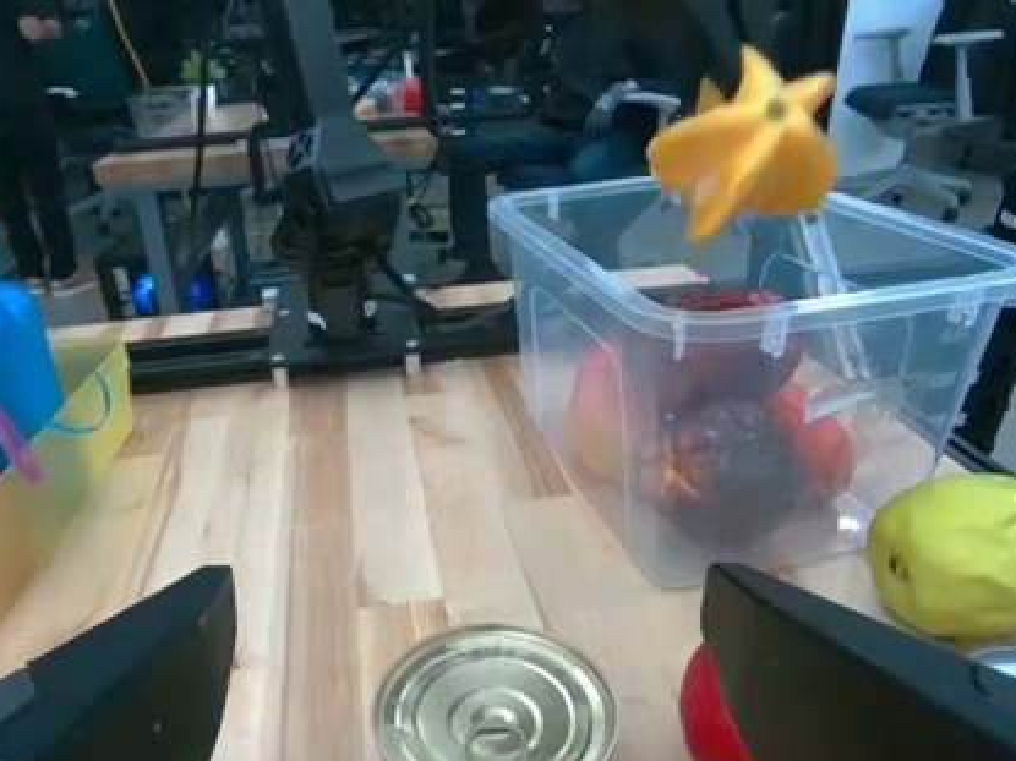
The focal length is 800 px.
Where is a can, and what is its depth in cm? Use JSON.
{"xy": [498, 740], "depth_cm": 27.1}
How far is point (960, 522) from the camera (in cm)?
32.2
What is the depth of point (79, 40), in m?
3.66
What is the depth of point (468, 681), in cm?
29.1
